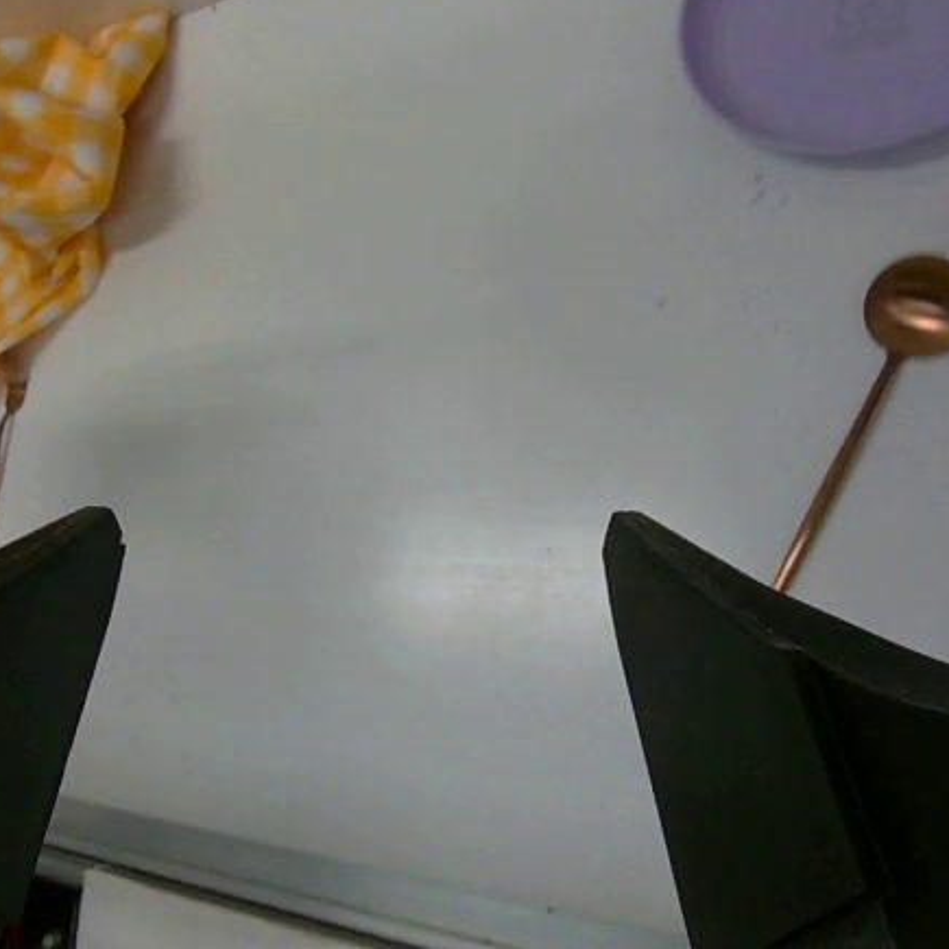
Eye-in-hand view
How much space is there between your fingertips and the copper spoon at (923, 299)? 39.3 cm.
